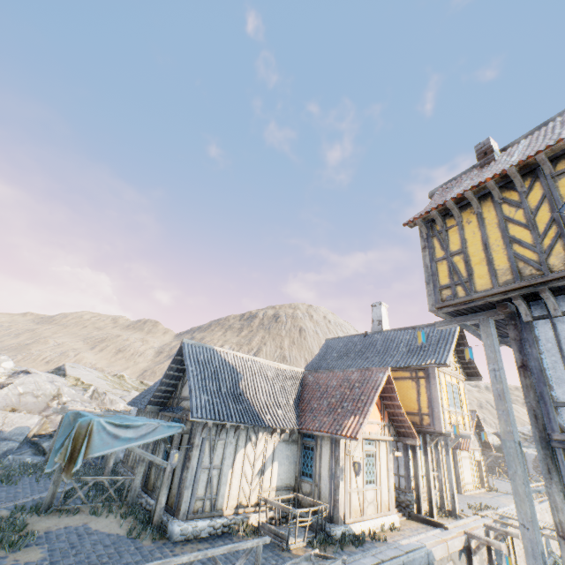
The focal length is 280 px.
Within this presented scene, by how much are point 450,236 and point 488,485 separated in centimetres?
2760

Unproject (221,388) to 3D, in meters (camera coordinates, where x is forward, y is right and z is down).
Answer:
(11.81, -2.57, 4.45)

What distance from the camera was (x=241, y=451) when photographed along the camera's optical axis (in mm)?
11125

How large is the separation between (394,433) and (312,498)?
511 centimetres

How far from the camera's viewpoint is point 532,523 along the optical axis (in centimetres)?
561

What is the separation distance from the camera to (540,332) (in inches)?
247

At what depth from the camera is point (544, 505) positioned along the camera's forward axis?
21.2m

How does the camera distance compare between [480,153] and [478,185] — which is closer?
[478,185]

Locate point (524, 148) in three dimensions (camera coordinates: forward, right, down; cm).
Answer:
(796, 683, -377)

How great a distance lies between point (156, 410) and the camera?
526 inches

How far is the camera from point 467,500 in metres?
19.0

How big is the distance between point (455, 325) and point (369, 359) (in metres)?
10.6

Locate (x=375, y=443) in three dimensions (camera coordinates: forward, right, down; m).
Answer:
(12.99, 4.28, 7.41)

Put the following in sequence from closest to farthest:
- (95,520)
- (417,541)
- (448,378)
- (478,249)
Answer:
1. (478,249)
2. (95,520)
3. (417,541)
4. (448,378)

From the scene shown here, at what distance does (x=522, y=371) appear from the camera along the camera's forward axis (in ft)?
21.3

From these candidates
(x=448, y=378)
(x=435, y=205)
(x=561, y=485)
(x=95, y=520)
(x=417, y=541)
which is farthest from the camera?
(x=448, y=378)

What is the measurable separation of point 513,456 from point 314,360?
15788mm

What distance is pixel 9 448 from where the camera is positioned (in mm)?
15562

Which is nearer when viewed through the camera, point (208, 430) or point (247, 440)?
point (208, 430)

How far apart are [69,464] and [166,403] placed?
551cm

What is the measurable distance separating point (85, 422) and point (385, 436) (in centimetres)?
1216

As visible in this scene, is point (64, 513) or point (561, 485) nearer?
point (561, 485)

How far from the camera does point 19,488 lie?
37.7 ft
